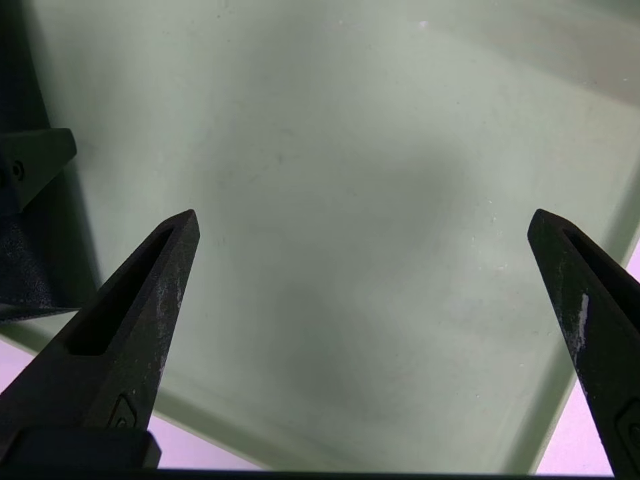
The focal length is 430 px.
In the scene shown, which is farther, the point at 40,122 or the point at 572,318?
the point at 40,122

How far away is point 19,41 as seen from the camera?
0.21 metres

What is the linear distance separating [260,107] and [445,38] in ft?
0.32

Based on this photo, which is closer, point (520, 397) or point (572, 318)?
point (572, 318)

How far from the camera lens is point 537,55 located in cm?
20.5

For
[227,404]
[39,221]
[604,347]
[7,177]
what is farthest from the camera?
[227,404]

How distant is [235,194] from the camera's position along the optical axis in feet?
0.72

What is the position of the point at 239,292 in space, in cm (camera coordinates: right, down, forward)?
(-4.1, 2.6, 21.8)

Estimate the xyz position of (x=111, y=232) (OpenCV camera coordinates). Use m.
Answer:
(-0.109, -0.004, 0.226)

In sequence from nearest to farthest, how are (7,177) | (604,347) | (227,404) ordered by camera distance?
(604,347) < (7,177) < (227,404)

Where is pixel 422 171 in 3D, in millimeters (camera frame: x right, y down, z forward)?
(50, -34, 210)

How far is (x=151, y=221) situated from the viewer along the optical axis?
0.22m

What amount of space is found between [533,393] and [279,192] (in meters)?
0.16

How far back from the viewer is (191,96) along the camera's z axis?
0.22 metres

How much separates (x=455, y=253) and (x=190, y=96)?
0.15 meters

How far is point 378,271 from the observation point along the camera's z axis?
0.21 m

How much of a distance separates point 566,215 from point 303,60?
14.8 cm

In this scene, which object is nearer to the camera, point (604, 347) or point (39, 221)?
point (604, 347)

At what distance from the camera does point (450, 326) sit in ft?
0.68

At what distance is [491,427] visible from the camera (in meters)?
0.20

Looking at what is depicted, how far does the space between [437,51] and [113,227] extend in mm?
187

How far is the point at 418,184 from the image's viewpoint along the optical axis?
0.21 meters

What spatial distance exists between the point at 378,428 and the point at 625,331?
0.16 m
